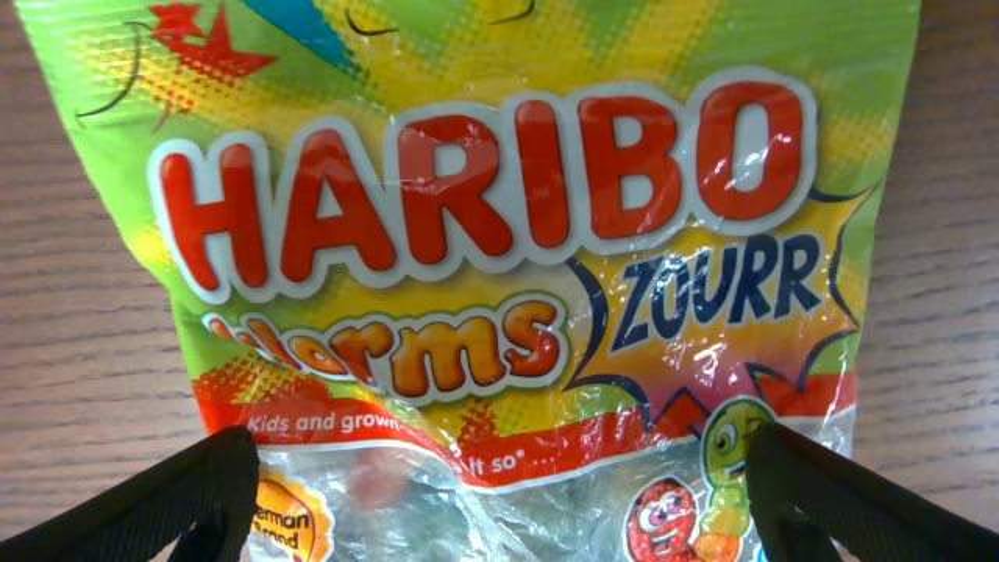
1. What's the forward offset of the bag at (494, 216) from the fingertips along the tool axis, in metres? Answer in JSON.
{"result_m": 0.005}
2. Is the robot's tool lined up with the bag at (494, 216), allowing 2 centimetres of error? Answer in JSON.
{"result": false}
